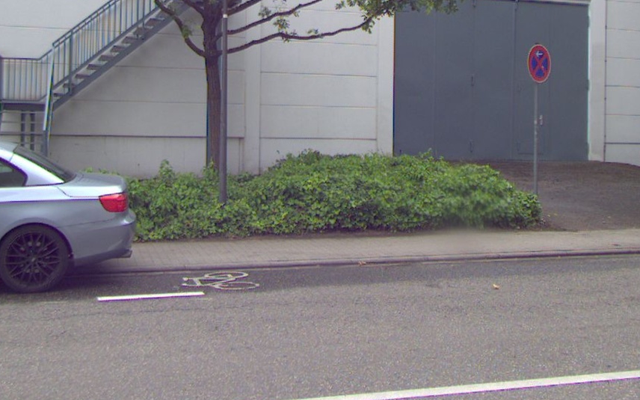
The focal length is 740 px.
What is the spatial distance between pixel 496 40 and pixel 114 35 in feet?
32.4

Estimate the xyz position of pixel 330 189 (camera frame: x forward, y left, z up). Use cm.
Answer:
(1090, -14, 16)

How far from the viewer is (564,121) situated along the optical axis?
20.3 metres

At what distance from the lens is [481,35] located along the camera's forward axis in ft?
63.3

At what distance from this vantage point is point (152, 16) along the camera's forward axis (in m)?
15.4

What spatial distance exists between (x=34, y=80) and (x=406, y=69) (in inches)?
354

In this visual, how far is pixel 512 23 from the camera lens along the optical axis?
770 inches

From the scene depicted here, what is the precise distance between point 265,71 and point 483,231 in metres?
8.24

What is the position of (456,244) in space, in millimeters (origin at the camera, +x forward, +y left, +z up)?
(9769, -1752, -532)

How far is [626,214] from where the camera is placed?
42.1 ft

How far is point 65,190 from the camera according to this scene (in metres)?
7.02

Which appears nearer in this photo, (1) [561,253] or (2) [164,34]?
(1) [561,253]

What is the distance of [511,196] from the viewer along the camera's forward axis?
1210 centimetres

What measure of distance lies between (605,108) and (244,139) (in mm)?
10277

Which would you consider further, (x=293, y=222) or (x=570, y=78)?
(x=570, y=78)

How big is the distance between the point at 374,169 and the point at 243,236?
286cm

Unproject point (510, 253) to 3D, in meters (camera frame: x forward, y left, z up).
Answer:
(9.50, -2.36, -0.61)

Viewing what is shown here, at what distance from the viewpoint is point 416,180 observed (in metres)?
11.7

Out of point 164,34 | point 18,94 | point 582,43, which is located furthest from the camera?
point 582,43

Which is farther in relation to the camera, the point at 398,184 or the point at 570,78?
the point at 570,78

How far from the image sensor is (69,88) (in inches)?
590

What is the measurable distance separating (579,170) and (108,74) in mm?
10848

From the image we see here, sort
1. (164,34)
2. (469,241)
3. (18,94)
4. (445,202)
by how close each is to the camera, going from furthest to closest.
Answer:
1. (164,34)
2. (18,94)
3. (445,202)
4. (469,241)
